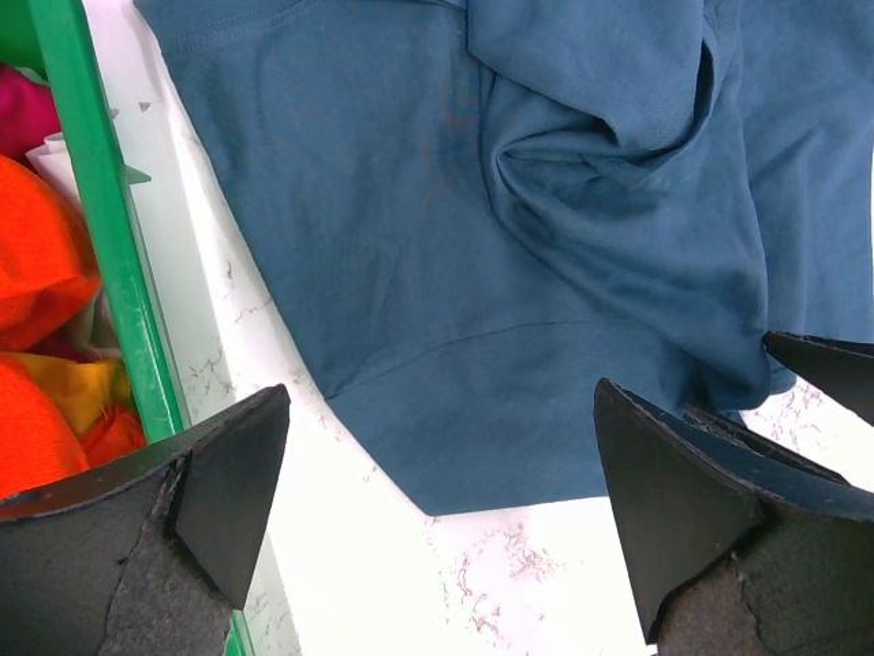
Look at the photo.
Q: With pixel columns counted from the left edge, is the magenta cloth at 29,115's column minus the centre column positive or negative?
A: negative
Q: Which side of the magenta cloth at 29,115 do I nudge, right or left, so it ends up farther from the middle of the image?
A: right
